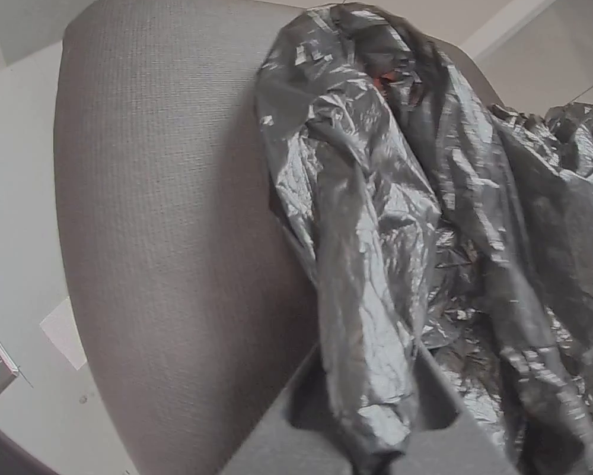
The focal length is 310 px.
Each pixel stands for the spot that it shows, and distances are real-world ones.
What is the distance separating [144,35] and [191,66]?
35 mm

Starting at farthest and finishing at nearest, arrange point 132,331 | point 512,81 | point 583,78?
point 512,81
point 583,78
point 132,331

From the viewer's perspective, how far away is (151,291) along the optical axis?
0.385 ft

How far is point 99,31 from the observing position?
13.5 centimetres

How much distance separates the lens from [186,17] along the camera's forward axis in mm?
140

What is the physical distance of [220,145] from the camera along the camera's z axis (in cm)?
13.5

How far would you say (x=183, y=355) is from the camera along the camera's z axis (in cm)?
11.6

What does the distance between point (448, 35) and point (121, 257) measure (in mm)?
478

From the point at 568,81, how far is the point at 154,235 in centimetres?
50.2

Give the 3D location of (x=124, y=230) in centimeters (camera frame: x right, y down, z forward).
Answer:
(-6.8, 0.0, 11.9)

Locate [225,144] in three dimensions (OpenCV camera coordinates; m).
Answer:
(-0.034, -0.041, 0.137)

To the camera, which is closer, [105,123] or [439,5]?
[105,123]

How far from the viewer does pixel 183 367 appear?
0.115m

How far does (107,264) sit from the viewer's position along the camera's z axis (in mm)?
115

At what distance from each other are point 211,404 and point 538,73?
0.504 meters

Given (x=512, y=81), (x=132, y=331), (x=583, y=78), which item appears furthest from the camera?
(x=512, y=81)

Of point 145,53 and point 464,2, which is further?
point 464,2

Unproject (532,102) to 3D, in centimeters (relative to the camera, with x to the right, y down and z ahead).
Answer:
(35.0, -18.7, 33.9)

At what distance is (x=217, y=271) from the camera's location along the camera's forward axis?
4.90 inches

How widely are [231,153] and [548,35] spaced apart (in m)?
0.437

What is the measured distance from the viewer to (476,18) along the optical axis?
306 millimetres

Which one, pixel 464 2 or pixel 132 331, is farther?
pixel 464 2

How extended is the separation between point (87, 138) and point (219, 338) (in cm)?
10.4
